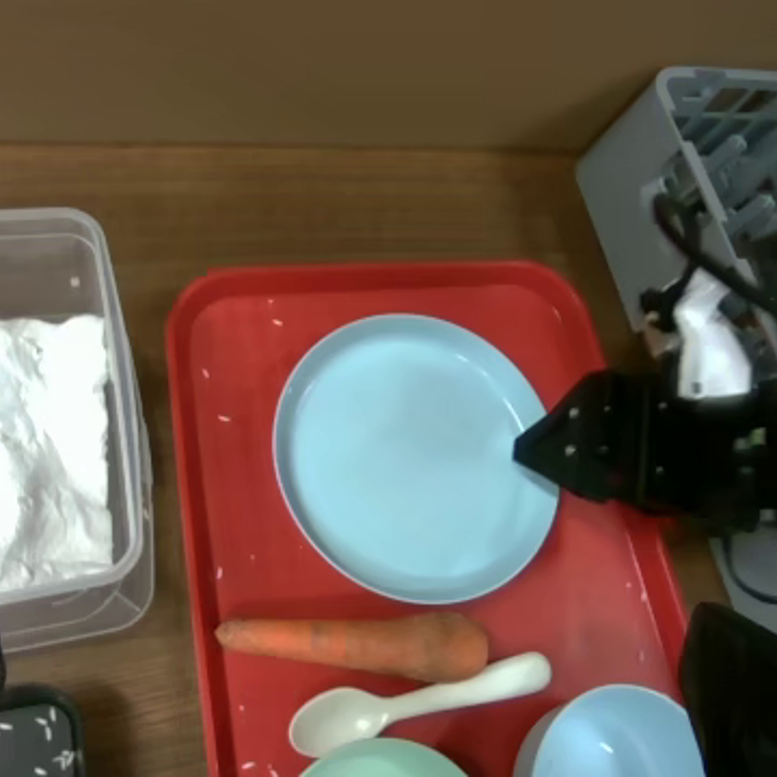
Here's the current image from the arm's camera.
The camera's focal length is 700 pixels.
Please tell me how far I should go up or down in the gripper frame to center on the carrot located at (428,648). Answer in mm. 213 down
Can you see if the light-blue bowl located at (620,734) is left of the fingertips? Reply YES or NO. NO
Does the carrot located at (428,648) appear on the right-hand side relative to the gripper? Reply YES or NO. YES
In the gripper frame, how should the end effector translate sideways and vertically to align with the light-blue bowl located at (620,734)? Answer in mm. 157 right; 280 down
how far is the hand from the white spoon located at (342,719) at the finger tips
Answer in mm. 308
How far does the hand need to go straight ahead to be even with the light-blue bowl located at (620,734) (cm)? 20
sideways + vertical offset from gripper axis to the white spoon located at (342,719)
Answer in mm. 2 left; 247 down
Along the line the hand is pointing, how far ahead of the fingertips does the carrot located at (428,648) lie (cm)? 20
